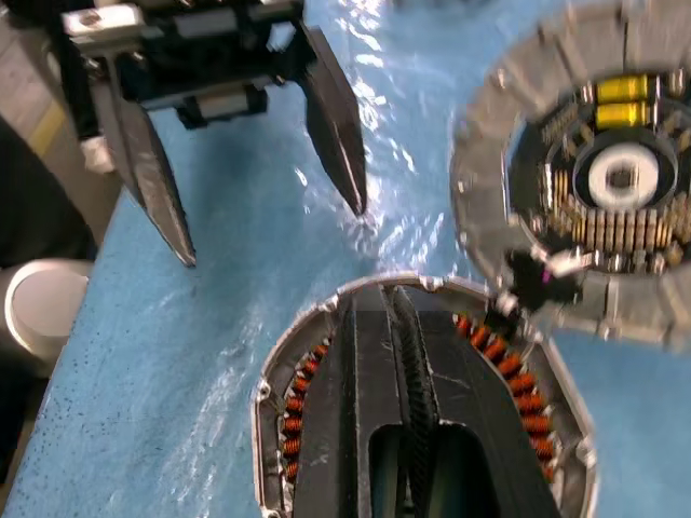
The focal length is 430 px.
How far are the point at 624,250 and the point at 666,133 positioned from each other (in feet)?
0.101

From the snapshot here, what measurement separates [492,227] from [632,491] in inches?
3.65

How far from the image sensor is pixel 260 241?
197mm

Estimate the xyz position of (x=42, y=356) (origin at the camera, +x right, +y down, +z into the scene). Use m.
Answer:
(-0.200, 0.064, 0.284)

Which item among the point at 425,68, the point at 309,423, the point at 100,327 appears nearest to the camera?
the point at 309,423

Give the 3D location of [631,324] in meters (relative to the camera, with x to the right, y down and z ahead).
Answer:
(0.077, 0.017, 0.113)

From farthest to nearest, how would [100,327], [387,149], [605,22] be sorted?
[387,149] > [100,327] > [605,22]

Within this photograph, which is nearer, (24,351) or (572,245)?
(572,245)

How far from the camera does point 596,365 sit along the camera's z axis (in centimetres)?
15.1

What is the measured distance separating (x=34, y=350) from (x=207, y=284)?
0.585 feet

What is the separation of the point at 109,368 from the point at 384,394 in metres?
0.150

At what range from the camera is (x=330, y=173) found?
0.537ft

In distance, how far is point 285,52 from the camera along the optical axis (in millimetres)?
170

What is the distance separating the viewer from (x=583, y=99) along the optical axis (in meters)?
0.110

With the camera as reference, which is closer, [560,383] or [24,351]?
[560,383]

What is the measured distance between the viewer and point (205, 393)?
0.162 m

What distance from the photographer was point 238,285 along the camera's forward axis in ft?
0.610

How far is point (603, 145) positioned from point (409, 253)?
0.291 ft

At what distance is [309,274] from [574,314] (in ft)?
0.341

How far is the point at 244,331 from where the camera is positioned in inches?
6.84

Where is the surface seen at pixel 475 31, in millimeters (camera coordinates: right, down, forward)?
(85, -146, 270)

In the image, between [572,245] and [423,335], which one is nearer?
[423,335]

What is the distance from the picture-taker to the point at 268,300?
18.1 cm
